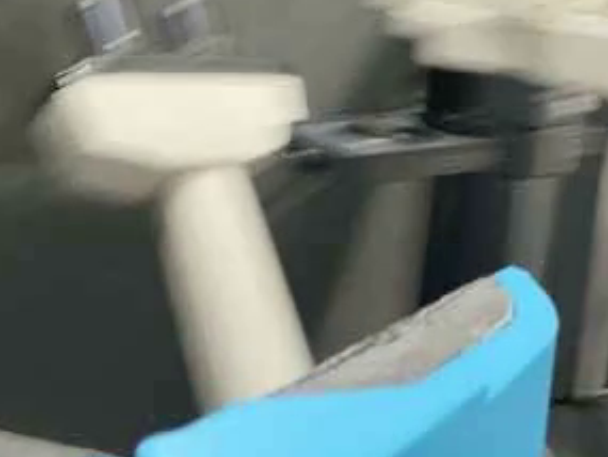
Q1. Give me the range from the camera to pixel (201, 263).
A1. Measured from the camera, pixel (201, 263) is 46.6 cm away.

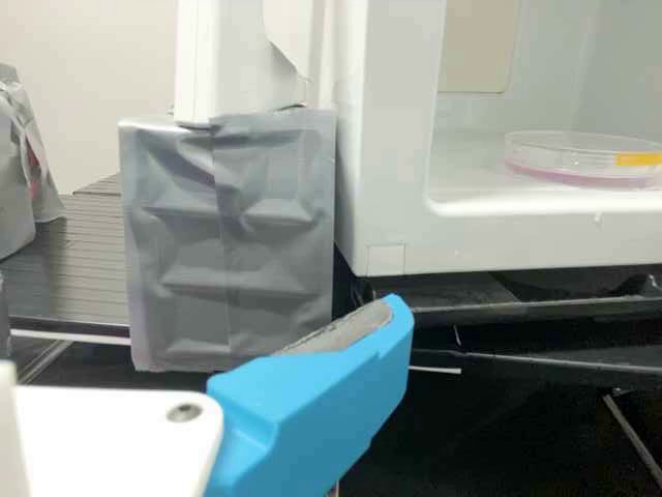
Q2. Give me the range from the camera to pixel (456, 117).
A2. Measured from the camera, pixel (456, 117) is 47.5 cm away.

